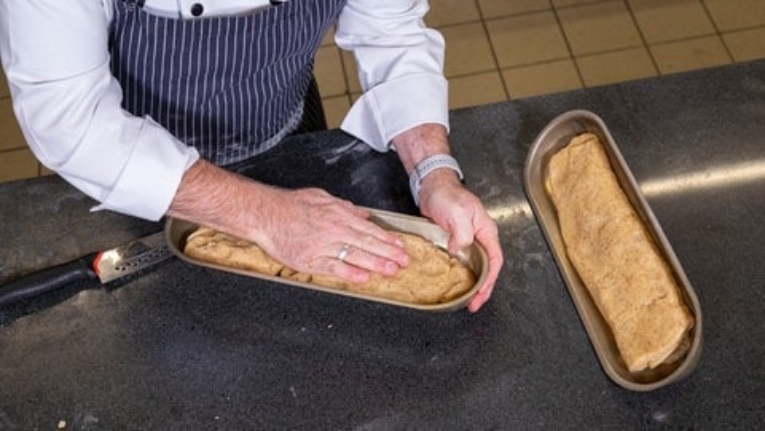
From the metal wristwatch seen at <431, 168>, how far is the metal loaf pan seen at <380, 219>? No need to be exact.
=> roughly 74 millimetres
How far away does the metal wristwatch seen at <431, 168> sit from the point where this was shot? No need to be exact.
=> roughly 1154 millimetres
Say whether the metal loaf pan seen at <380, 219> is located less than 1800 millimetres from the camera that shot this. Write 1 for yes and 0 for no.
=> 1
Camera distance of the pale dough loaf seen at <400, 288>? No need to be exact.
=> roughly 1100 millimetres
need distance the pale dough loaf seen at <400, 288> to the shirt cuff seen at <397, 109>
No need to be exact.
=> roughly 198 millimetres
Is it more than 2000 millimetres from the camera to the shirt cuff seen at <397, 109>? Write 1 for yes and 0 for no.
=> 0
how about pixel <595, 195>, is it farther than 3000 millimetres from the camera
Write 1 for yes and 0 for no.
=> 0
